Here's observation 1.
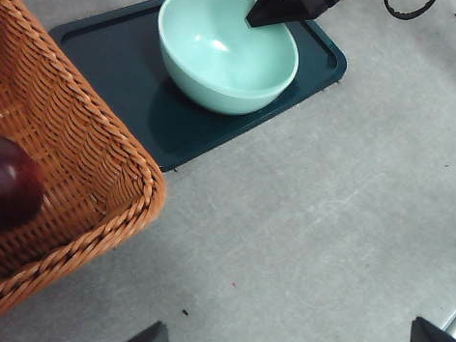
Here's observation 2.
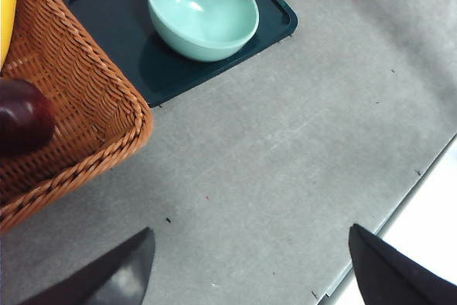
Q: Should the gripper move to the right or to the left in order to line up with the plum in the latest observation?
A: left
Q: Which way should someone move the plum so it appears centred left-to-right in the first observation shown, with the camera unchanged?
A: right
